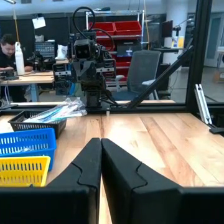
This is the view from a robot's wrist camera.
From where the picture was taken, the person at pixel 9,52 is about 2.14 metres away.
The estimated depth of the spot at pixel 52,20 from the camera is 3.79 metres.
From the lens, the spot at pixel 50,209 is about 0.03 metres away.
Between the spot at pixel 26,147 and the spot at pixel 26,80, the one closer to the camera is the spot at pixel 26,147.
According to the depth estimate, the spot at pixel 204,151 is 0.52 metres from the camera.
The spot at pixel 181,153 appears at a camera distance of 0.51 metres.
